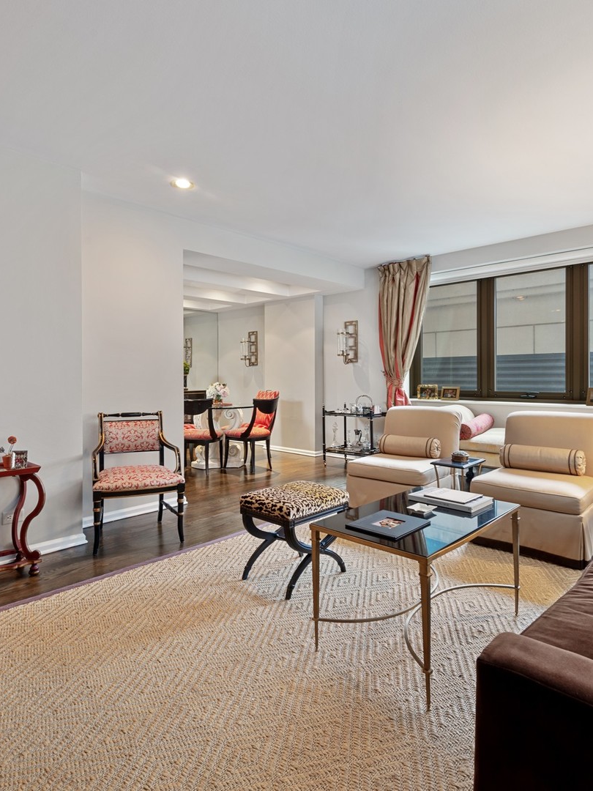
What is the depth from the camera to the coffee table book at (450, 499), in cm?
220.8
